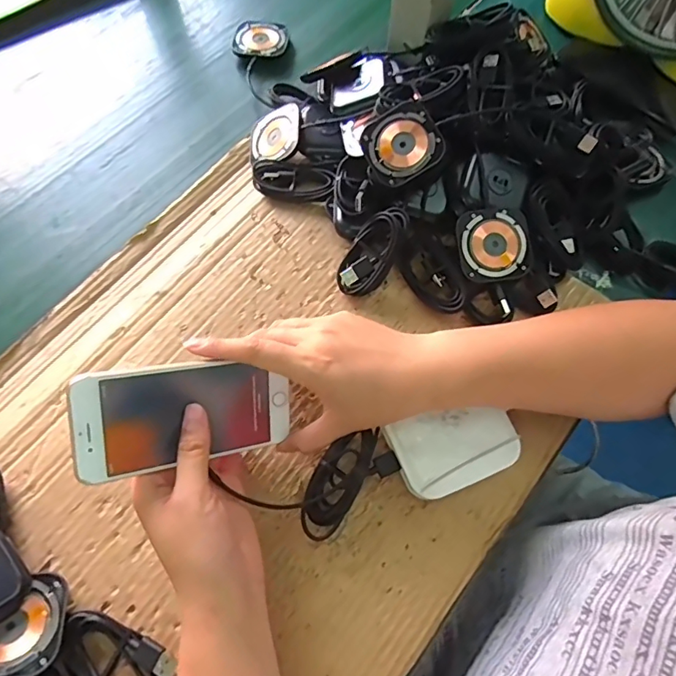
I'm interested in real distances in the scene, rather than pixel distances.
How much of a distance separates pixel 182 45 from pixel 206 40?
1.18 inches

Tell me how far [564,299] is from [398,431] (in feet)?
0.661

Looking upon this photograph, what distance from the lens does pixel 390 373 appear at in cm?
32.1

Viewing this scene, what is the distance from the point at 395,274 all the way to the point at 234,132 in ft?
0.784

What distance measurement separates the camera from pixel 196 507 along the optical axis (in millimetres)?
281

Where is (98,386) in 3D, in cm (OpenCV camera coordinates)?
(-13.8, 2.8, 28.2)

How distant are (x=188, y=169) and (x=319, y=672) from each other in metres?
0.451

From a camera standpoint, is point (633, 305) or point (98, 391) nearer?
point (98, 391)

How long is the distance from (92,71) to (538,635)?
26.39 inches

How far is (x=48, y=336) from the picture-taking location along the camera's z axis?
1.342ft

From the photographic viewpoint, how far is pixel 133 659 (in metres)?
0.307

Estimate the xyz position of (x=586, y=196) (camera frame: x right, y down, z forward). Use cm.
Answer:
(22.4, -12.7, 43.9)

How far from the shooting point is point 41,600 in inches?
12.47

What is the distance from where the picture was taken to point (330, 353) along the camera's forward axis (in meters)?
0.312

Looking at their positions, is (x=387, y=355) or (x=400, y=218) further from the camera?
(x=400, y=218)

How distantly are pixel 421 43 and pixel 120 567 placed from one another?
0.499 m

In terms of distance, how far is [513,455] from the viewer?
359mm

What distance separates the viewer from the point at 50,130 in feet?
1.642

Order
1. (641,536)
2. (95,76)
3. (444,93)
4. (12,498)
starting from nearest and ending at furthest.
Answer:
(641,536) < (12,498) < (444,93) < (95,76)

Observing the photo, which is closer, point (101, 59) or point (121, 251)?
point (121, 251)

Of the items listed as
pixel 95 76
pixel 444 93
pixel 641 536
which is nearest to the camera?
pixel 641 536

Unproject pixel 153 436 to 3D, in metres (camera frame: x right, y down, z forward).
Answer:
(-0.113, 0.061, 0.300)

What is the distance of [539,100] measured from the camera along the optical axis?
43.0 cm
